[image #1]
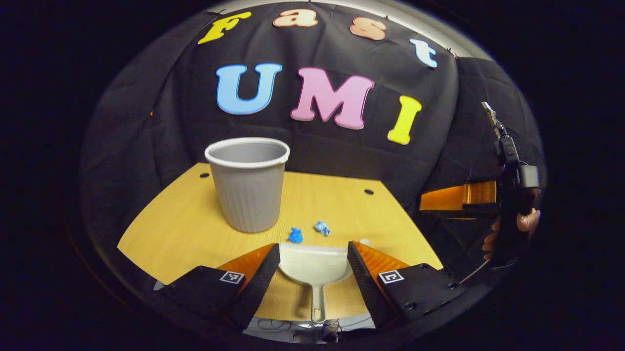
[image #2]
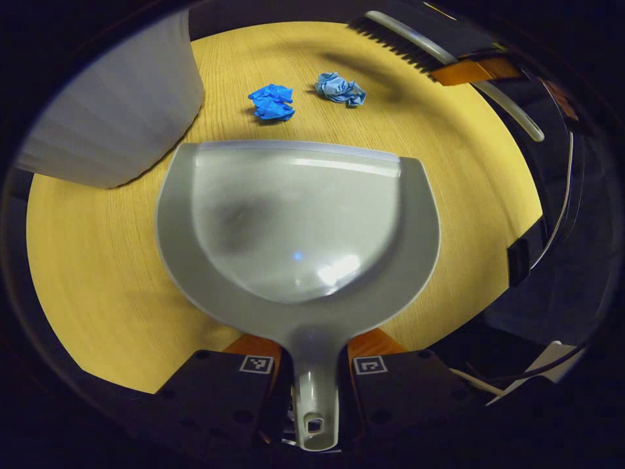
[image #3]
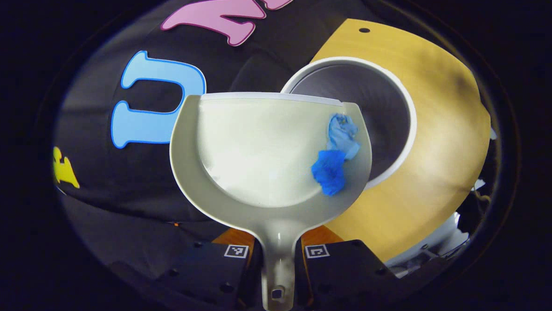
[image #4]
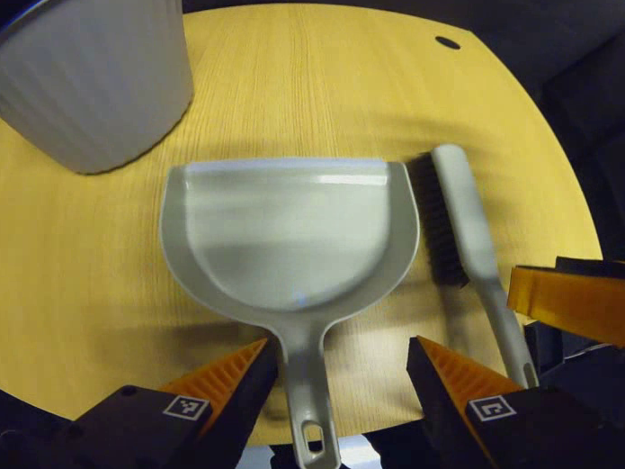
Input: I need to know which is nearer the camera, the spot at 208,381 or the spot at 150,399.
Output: The spot at 150,399.
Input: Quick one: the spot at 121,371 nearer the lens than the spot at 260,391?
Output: No.
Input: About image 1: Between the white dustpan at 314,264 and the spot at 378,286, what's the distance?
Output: About 0.246 m.
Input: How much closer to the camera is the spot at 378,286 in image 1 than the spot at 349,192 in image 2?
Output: 0.092 m.
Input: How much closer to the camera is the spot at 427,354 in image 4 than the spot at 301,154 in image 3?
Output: 0.032 m.
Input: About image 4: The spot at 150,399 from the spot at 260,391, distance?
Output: About 0.053 m.
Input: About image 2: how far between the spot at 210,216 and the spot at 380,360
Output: About 0.142 m.
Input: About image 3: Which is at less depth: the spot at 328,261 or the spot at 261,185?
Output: The spot at 328,261.
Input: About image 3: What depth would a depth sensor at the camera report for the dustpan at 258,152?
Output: About 0.135 m.
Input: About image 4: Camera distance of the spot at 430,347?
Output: About 0.110 m.
